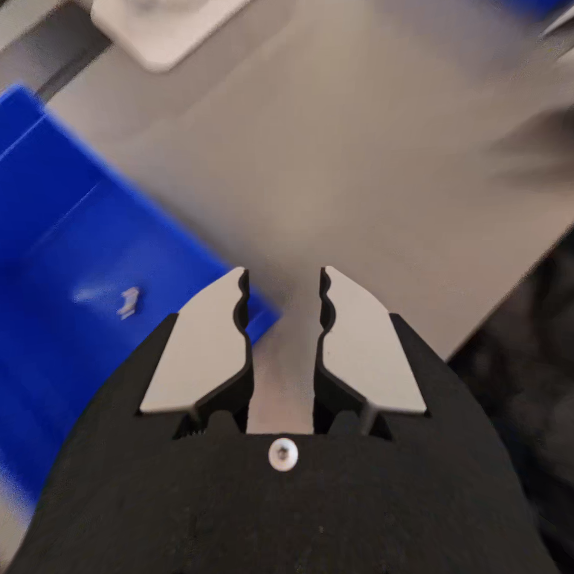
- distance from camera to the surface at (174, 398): 0.063 meters
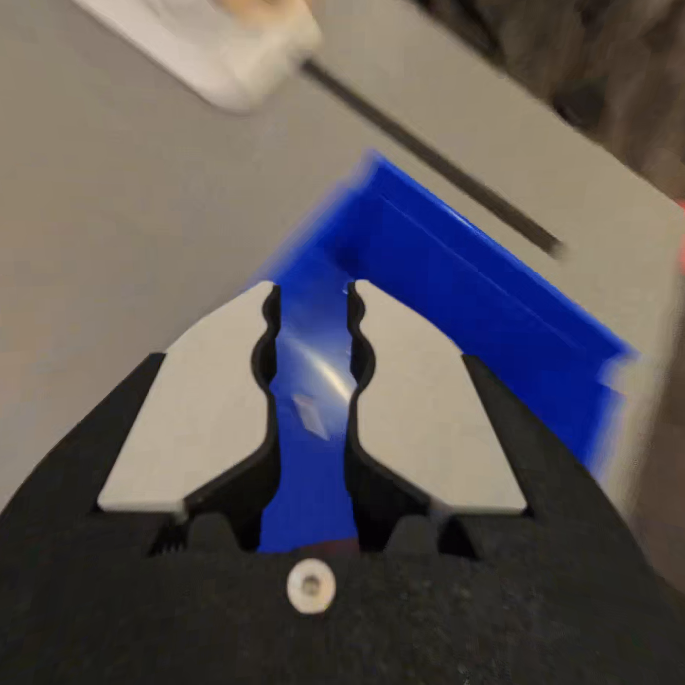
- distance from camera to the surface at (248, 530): 0.274 meters
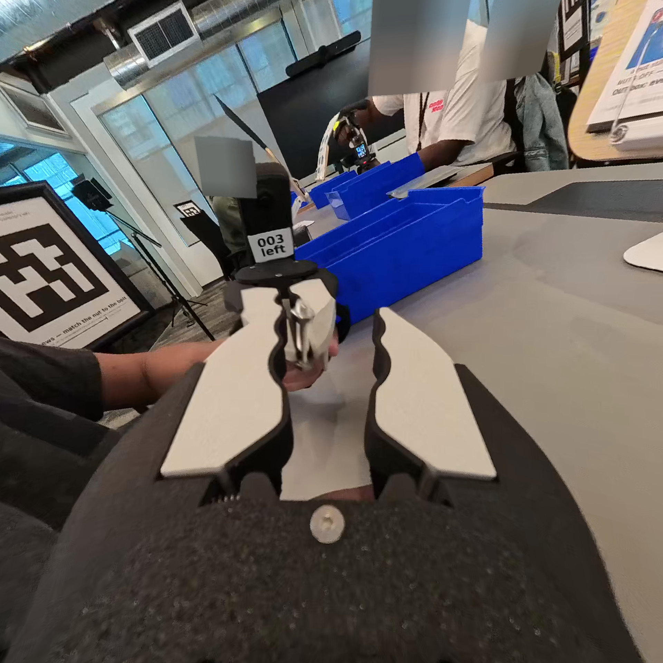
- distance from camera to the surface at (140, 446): 0.066 meters
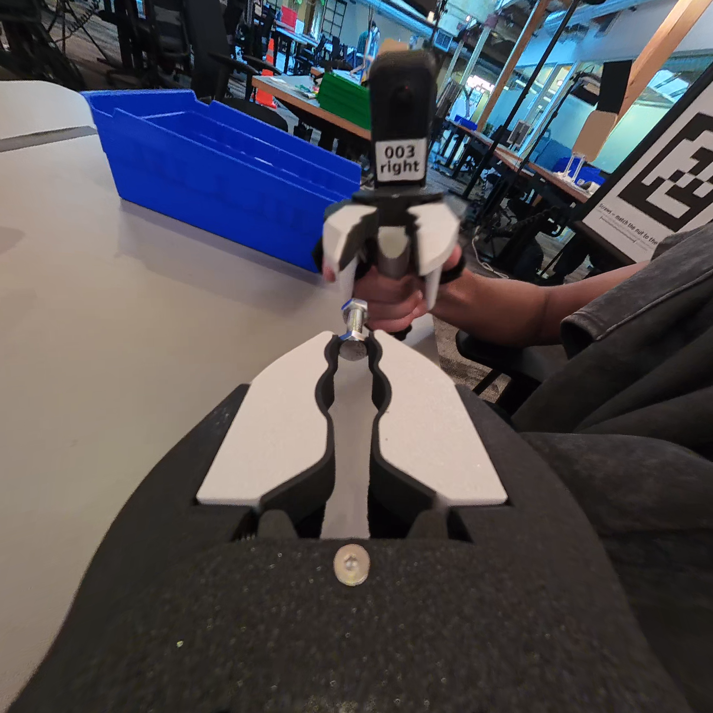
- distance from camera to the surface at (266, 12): 4.027 meters
